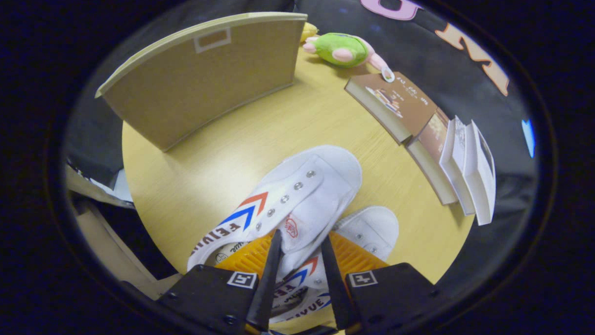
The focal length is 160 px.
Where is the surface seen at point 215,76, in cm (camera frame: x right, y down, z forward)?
(-10.3, -13.1, 15.0)

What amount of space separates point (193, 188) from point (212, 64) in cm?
18.4

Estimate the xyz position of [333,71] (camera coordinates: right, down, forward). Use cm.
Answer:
(8.2, -26.5, 31.3)

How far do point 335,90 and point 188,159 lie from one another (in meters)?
0.30

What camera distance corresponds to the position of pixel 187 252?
0.496 ft

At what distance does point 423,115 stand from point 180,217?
0.49 m

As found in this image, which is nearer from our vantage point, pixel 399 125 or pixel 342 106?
pixel 399 125

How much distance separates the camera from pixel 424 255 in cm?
17.8

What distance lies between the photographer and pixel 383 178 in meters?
0.23

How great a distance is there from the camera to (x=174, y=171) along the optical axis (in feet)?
0.63

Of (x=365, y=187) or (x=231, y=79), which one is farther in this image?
(x=365, y=187)

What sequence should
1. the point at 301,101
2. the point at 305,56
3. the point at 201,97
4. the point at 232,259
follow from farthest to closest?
the point at 305,56 → the point at 301,101 → the point at 201,97 → the point at 232,259

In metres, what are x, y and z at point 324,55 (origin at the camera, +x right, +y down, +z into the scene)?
(0.059, -0.302, 0.284)

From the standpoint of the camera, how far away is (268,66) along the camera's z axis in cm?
19.2

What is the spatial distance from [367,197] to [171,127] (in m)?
0.30

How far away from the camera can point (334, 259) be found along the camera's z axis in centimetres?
8.8

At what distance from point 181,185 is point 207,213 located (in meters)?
0.06

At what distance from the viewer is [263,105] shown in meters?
0.25

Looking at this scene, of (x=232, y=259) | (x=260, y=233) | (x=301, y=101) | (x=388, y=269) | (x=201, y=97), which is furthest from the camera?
(x=301, y=101)

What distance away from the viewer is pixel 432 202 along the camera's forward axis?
215 millimetres

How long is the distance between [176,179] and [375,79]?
0.43 meters

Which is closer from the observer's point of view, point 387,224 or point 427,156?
point 387,224

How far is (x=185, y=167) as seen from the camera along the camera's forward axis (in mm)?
196
